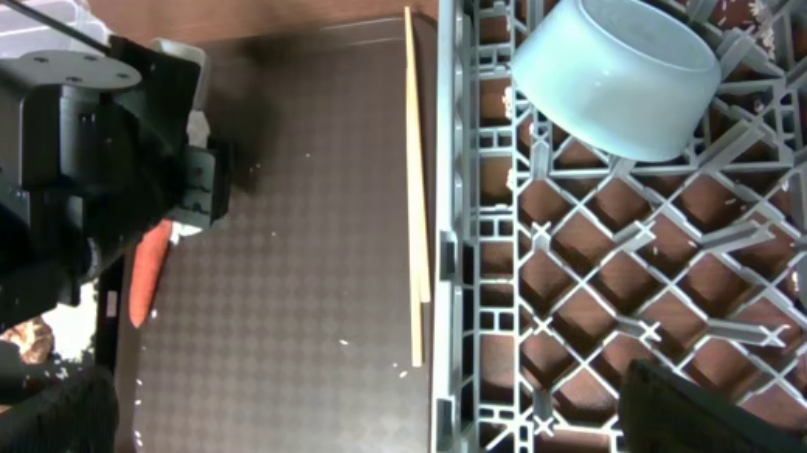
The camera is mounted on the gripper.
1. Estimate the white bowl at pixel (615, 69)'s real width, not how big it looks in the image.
10.2 centimetres
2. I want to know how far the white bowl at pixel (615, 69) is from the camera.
25.8 centimetres
